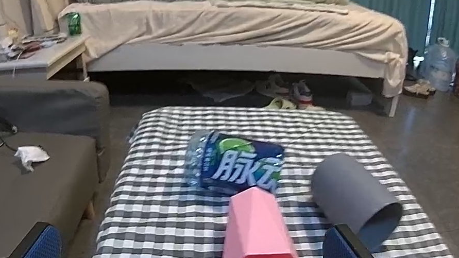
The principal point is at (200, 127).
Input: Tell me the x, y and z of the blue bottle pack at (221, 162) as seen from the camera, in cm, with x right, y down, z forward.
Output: [3.4, 3.1, 34.6]
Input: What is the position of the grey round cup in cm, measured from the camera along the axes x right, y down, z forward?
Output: [15.7, 6.2, 28.1]
